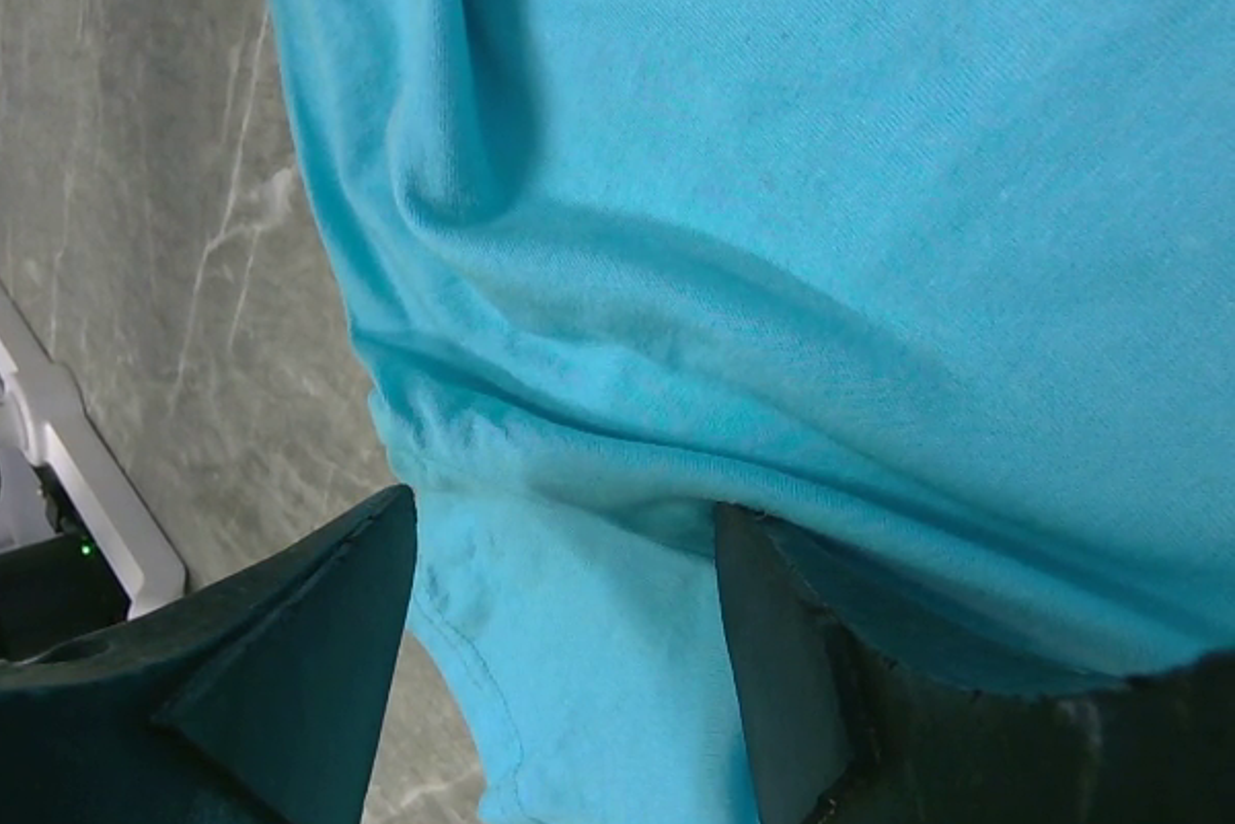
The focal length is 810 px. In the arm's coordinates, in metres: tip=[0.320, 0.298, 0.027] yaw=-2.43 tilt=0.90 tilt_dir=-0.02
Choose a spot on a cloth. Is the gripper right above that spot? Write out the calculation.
Cloth: pixel (827, 225)
Where the gripper would land: (611, 487)
Error right in the image ≈ 0.036 m
Error up in the image ≈ 0.052 m
Image right, in the arm's axes = (cos(yaw), sin(yaw)) = (cos(-2.43), sin(-2.43)) = (-0.757, -0.653)
Image up, in the arm's axes = (-sin(yaw), cos(yaw)) = (0.653, -0.757)
Move = error right × image right + error up × image up = 0.036 × (-0.757, -0.653) + 0.052 × (0.653, -0.757) = (0.007, -0.063) m
New position = tip + move = (0.320, 0.298) + (0.007, -0.063) = (0.327, 0.235) m
Distance to move = √(0.007² + (-0.063)²) = 0.063 m
Lined up (within 0.02 m)? 0.063 ≥ 0.02, so no
